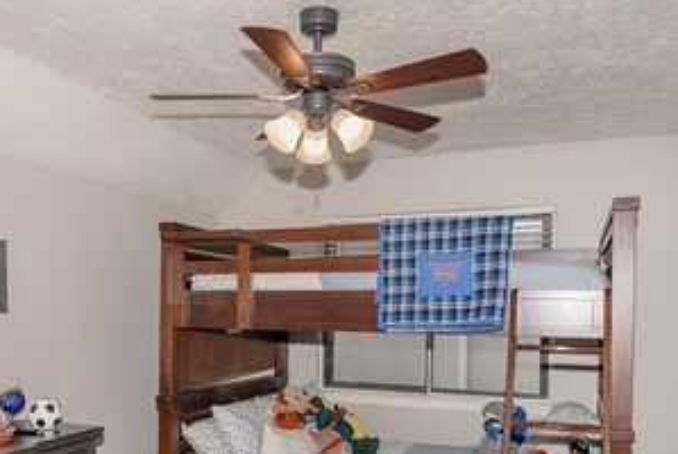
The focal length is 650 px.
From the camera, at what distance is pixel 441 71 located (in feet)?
7.40

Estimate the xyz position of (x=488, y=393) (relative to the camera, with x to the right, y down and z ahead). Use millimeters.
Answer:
(997, 1153, 4509)

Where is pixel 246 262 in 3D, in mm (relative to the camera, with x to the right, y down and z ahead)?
(-487, 189, 3314)

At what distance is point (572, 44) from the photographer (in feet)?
9.82

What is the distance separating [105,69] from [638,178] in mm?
3277

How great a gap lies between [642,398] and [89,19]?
382 cm

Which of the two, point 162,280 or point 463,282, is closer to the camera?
point 463,282

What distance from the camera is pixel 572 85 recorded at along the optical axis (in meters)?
3.49

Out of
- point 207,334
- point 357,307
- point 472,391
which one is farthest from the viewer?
point 472,391

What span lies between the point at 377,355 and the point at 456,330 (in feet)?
6.78

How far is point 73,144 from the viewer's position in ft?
11.4

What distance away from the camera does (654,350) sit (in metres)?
4.29

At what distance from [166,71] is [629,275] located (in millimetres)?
2192

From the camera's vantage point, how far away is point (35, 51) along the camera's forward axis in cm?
281

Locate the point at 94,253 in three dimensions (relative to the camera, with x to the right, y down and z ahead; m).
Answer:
(-1.48, 0.16, 3.78)

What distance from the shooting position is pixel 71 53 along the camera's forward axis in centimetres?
285

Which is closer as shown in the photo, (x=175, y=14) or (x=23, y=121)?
(x=175, y=14)

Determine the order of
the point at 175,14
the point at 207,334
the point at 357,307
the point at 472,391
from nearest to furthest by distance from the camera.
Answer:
1. the point at 175,14
2. the point at 357,307
3. the point at 207,334
4. the point at 472,391

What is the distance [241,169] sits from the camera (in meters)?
4.87

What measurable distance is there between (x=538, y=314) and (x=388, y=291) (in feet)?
2.09

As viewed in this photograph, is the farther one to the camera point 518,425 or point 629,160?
point 629,160

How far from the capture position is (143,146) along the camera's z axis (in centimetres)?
391

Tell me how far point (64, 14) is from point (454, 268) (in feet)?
6.13
